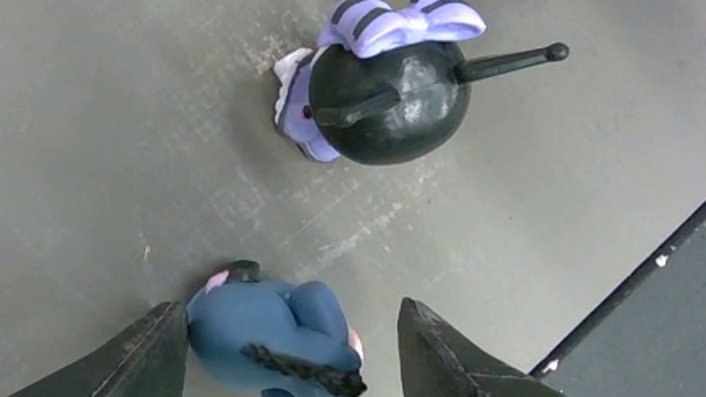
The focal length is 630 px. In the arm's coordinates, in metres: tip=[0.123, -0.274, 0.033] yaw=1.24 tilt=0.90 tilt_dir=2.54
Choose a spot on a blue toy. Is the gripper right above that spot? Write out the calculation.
Blue toy: at (275, 339)
Spot straight below the gripper: (290, 318)
Error right in the picture ≈ -0.008 m
Error up in the picture ≈ -0.003 m
Picture right, in the arm's axes = (cos(yaw), sin(yaw)) = (cos(1.24), sin(1.24)) = (0.325, 0.946)
Picture up, in the arm's axes = (-sin(yaw), cos(yaw)) = (-0.946, 0.325)
Move = error right × picture right + error up × picture up = -0.008 × (0.325, 0.946) + (-0.003) × (-0.946, 0.325) = (0.000, -0.009) m
Goal = tip + move = (0.123, -0.274) + (0.000, -0.009) = (0.123, -0.283) m
Distance to move = √(0.000² + (-0.009)²) = 0.009 m
Lined up (within 0.02 m)? 0.009 < 0.02, so yes
